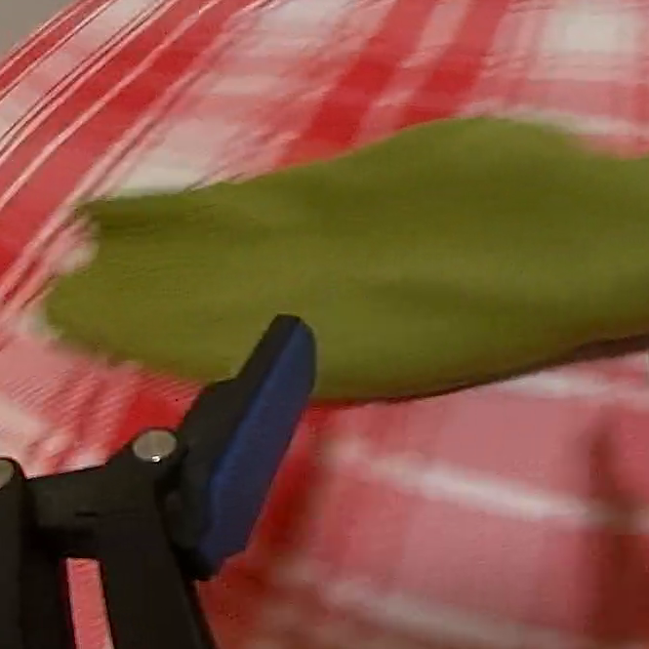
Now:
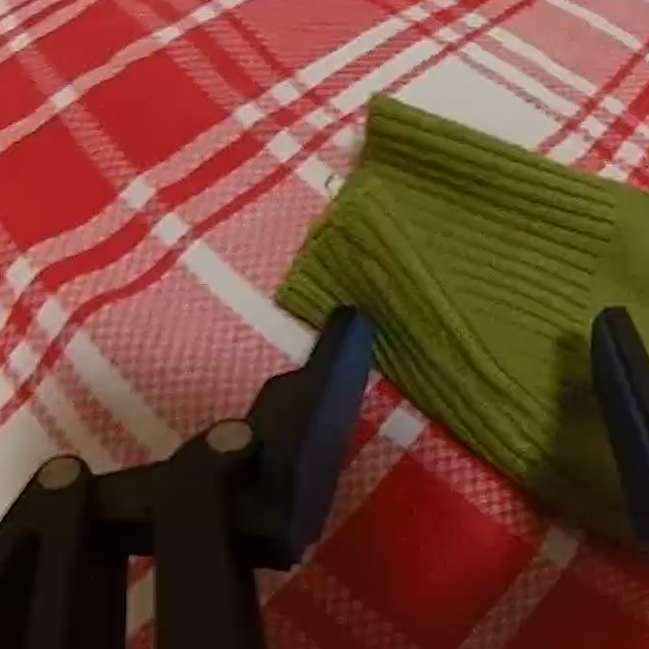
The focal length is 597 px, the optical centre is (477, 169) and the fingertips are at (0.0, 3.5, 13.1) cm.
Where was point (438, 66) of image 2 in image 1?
[141, 163]
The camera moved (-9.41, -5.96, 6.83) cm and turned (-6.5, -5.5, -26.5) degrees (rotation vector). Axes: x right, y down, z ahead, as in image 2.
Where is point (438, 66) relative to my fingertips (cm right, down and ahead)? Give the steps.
Same point in image 1: (141, 163)
Lens distortion: too large to triangulate
Estimated depth: about 17.4 cm
Right of the camera = (x - centre x) * depth / focal length = (438 - 477) * 17.4 / 597 = -1.1 cm
Down from the camera = (y - centre y) * depth / focal length = (66 - 169) * 17.4 / 597 = -3.0 cm
Offset = (right, down, depth) - fingertips = (-1.1, -3.0, 17.4) - (0.0, 3.5, 13.1) = (-1.1, -6.5, 4.3) cm
Between the fingers? no
